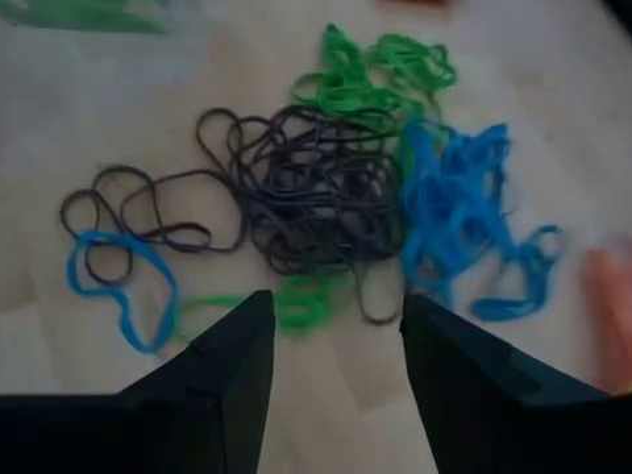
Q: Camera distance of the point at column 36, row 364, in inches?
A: about 7.4 in
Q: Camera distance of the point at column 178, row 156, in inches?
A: about 9.6 in
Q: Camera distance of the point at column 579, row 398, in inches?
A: about 2.3 in
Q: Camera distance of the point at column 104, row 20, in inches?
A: about 10.6 in
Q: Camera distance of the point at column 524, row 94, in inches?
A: about 13.4 in
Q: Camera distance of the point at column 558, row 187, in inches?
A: about 12.3 in
